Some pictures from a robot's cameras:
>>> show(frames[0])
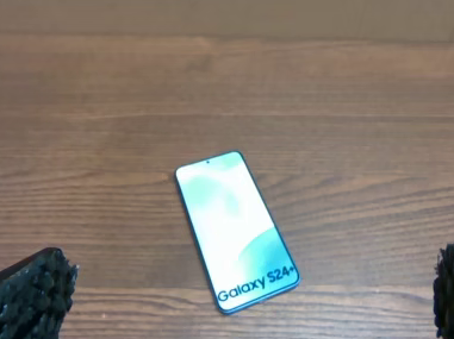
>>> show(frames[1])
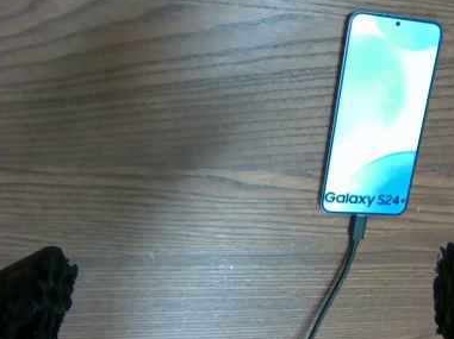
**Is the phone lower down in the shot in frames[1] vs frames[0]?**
No

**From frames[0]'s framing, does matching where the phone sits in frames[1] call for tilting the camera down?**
Yes

